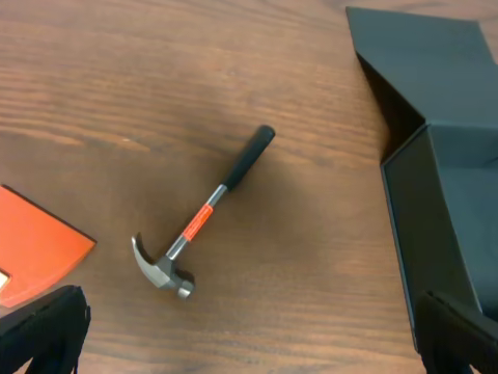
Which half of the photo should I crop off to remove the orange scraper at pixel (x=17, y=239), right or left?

left

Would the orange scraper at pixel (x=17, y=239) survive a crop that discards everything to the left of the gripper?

no

